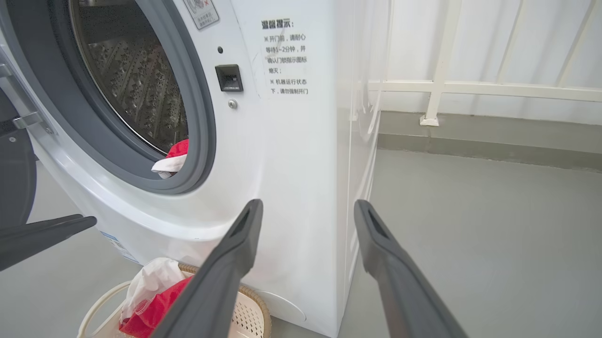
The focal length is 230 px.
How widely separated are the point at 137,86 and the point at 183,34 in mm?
424

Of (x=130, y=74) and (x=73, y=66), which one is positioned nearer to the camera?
(x=73, y=66)

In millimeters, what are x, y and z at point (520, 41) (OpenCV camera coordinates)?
(787, -451, 759)

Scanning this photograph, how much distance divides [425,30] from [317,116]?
0.933 m

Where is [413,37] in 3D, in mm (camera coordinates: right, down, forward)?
(438, -496, 849)

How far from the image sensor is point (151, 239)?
0.431 m

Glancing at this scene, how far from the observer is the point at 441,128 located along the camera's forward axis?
908 mm

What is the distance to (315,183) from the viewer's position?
0.200 metres

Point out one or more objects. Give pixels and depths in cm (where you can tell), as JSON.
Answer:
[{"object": "pale wall", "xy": [541, 44], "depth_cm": 74.3}, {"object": "white railing", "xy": [470, 87], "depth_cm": 82.1}, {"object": "door", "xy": [16, 188]}]

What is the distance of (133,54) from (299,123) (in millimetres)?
538

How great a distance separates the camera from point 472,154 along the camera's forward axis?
84.3 cm

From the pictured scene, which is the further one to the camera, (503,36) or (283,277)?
(503,36)

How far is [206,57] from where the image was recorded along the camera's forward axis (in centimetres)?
19.3

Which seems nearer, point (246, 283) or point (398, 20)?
point (246, 283)

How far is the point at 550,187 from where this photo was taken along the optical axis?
693mm

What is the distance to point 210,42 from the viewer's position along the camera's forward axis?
7.19 inches

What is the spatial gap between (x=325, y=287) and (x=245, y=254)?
25.6 centimetres

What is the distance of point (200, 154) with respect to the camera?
0.264 meters
